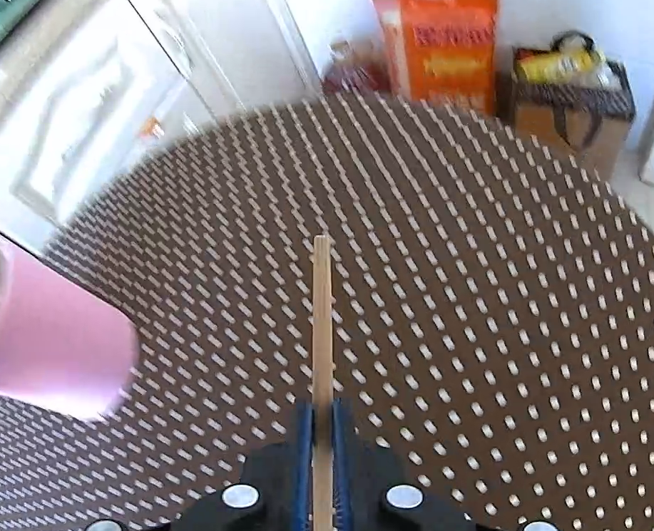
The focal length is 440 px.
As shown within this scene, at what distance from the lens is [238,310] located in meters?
0.252

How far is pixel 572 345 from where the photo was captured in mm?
188

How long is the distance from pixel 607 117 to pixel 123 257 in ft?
2.868

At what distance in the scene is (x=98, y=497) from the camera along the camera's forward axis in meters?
0.220

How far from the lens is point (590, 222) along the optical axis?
214 millimetres

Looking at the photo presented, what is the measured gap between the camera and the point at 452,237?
0.767ft

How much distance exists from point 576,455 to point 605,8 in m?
0.959

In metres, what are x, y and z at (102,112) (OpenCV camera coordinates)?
(-0.339, -0.240, 0.581)

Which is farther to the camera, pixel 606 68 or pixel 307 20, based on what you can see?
pixel 307 20

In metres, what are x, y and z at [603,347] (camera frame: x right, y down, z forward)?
(0.136, 0.038, 0.183)

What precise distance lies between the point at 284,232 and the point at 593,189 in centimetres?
18.9

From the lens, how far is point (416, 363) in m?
0.208

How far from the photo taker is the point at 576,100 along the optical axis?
74.8 cm

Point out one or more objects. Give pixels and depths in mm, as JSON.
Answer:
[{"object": "table", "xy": [498, 326], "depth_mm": 205}, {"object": "pink cup", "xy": [55, 347], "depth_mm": 200}, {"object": "orange bag", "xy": [440, 40], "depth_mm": 880}, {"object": "cardboard box", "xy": [568, 98], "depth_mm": 757}]

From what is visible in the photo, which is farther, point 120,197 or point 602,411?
point 120,197

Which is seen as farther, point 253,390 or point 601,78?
point 601,78

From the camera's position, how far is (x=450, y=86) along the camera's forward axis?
3.159 ft

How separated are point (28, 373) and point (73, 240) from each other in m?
0.175
